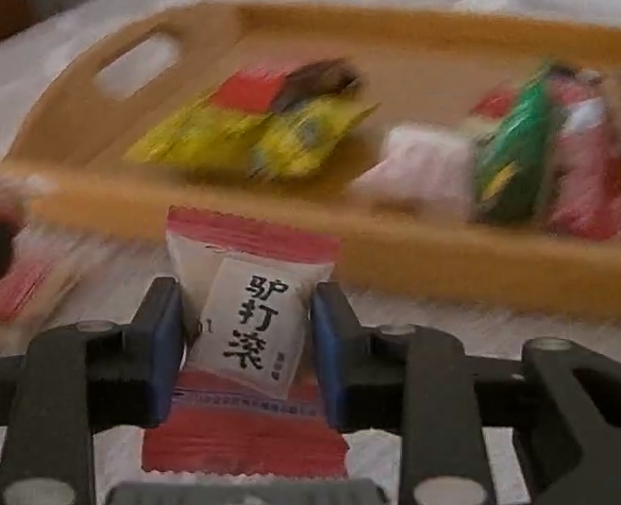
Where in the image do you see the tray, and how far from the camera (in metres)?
(445, 270), 0.224 metres

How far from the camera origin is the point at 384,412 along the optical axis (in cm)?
9.4

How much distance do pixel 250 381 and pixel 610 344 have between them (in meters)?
0.139

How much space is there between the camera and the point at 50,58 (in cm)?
47.8

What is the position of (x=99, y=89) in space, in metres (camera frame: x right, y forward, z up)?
(-0.104, 0.329, 0.079)

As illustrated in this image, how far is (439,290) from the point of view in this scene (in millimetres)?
230

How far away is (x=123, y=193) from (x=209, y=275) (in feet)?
0.451

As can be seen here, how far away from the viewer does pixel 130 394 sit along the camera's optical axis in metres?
0.091

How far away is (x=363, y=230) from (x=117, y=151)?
14.2 cm

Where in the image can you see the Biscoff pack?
(17, 293)

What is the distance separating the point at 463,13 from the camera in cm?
41.0

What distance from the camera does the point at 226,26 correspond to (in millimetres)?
431

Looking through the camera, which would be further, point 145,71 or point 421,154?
point 145,71

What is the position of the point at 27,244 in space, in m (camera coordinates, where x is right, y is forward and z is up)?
(-0.112, 0.266, 0.001)

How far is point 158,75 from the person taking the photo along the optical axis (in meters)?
0.362

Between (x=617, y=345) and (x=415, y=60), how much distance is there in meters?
0.232

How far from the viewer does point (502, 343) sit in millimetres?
217

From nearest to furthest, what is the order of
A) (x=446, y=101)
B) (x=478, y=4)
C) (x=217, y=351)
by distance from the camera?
(x=217, y=351) < (x=446, y=101) < (x=478, y=4)

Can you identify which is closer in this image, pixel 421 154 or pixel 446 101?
pixel 421 154
